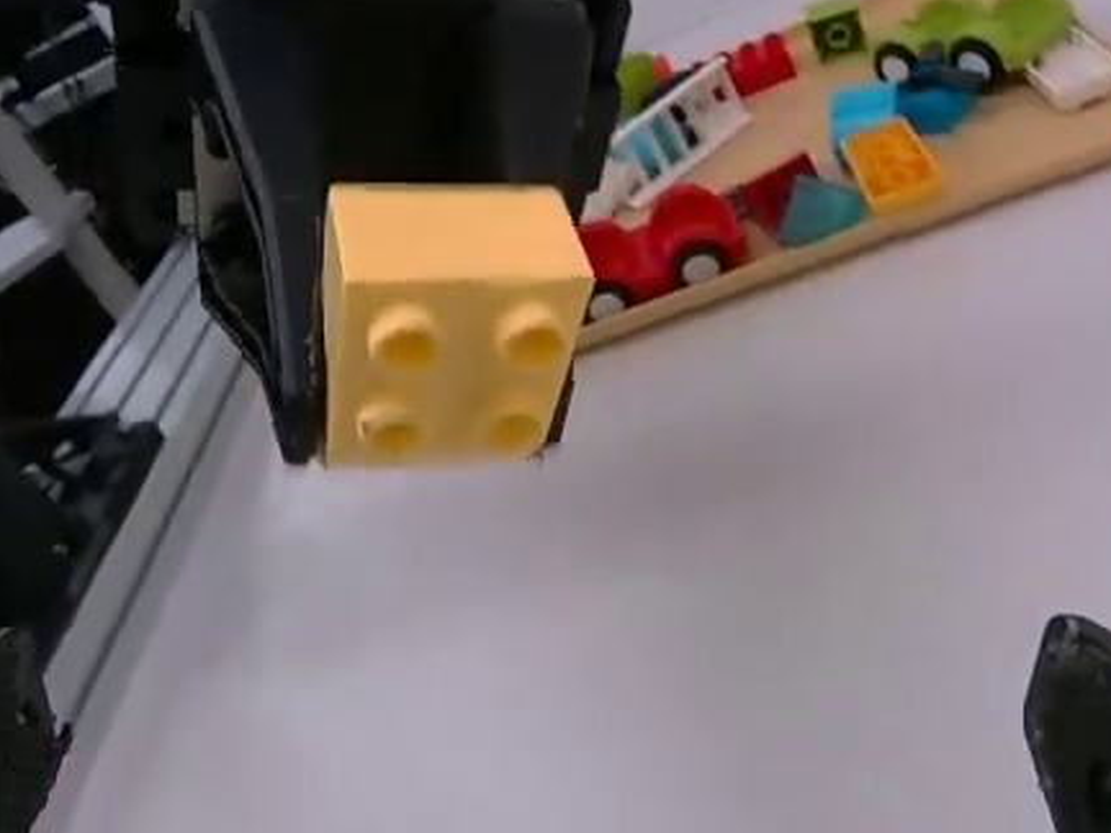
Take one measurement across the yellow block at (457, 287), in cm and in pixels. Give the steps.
Physical span ≈ 3.7 cm
Edges: (457, 186), (457, 461)
Span in the image = 461 - 186 = 275 px
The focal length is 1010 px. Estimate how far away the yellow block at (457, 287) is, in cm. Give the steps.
Distance from the camera = focal length * physical span / span in the image = 1010 * 3.7 / 275 = 13.6 cm
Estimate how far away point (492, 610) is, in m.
0.377
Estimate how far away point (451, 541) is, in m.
0.419
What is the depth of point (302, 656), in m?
0.403
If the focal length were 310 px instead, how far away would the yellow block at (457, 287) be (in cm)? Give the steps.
Distance from the camera = focal length * physical span / span in the image = 310 * 3.7 / 275 = 4.2 cm
